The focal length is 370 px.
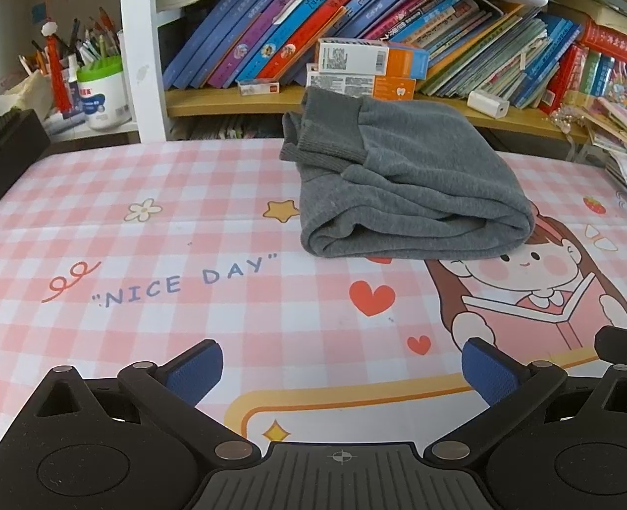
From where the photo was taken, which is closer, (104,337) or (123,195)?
(104,337)

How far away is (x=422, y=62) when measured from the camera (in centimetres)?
42.0

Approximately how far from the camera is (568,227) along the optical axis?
0.343 meters

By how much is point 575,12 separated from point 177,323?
749mm

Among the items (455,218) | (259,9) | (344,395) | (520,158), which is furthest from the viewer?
(520,158)

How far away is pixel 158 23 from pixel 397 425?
0.485 metres

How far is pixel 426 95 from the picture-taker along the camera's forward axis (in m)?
0.500

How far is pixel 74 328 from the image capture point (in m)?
0.233

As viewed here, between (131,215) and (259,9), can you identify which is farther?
(259,9)

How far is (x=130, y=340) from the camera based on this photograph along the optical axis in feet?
0.757

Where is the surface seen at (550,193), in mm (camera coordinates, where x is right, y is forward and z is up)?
(297, 395, 79)

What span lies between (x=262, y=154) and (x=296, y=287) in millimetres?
209

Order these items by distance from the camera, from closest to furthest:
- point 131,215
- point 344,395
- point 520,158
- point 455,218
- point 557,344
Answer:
point 344,395 < point 557,344 < point 455,218 < point 131,215 < point 520,158

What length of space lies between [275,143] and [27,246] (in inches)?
12.26

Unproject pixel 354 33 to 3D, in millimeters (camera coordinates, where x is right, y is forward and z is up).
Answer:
(51, 440, 303)

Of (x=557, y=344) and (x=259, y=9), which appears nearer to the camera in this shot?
(x=557, y=344)

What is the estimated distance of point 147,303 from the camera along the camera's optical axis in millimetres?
256

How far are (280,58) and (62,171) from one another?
33.3 cm

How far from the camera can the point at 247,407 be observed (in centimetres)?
20.3

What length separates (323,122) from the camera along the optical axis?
29.5cm

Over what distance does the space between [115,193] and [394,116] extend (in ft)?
0.987

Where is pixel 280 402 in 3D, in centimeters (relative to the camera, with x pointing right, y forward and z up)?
(-2.0, 20.6, -8.6)

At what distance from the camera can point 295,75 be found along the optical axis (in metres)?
0.482
